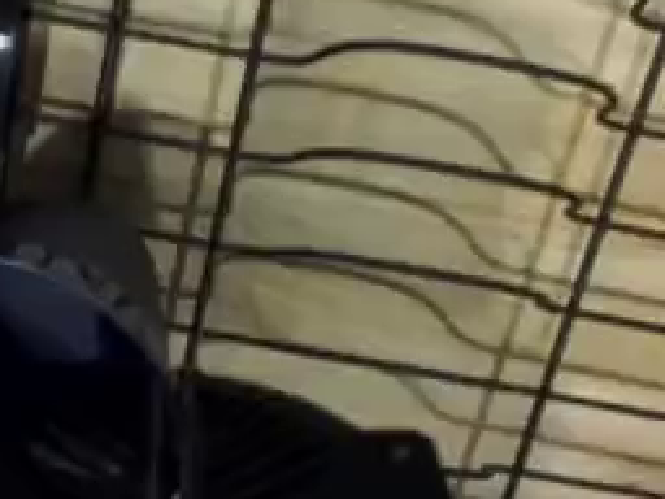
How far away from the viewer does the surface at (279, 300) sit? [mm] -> 304 mm
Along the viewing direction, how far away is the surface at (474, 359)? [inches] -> 12.6 in
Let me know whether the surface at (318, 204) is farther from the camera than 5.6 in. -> yes
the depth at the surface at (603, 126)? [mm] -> 307 mm
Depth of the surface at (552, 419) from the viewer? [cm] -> 33.0 cm
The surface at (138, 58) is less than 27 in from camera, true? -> yes
